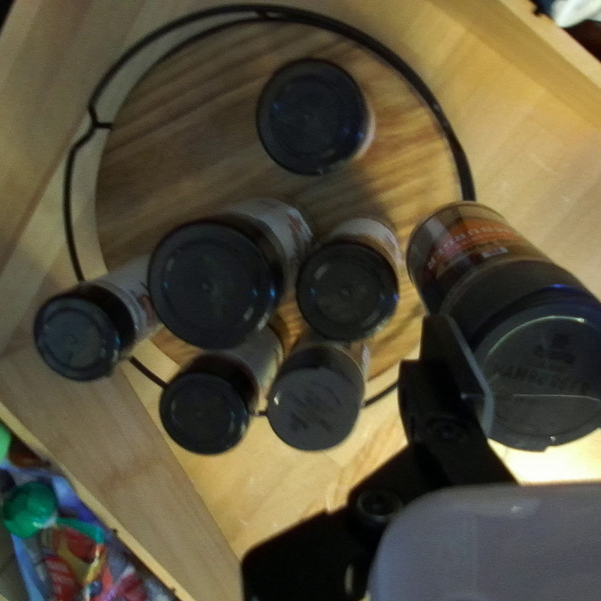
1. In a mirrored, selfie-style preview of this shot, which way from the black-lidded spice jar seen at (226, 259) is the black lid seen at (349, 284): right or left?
left
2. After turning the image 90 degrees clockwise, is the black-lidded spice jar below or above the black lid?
above
